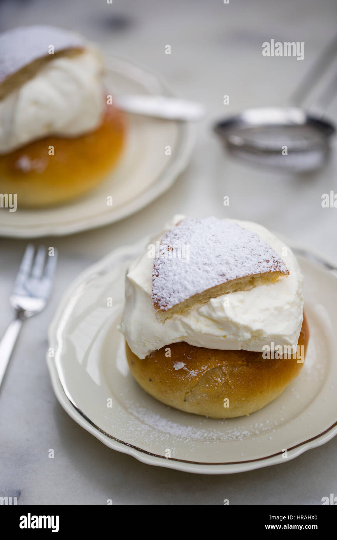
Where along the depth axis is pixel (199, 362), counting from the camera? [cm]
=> Approx. 37.5 centimeters
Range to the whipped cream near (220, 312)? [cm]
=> Approx. 36.0 centimeters
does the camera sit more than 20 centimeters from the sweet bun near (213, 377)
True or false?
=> True
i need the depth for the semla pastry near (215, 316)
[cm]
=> Approx. 36.0 centimeters
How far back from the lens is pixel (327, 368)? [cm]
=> Approx. 39.8 centimeters
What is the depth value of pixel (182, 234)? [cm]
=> Approx. 38.9 centimeters
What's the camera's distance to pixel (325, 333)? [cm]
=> Approx. 41.2 centimeters
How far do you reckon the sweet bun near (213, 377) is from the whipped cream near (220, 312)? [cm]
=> Approx. 3.6 centimeters
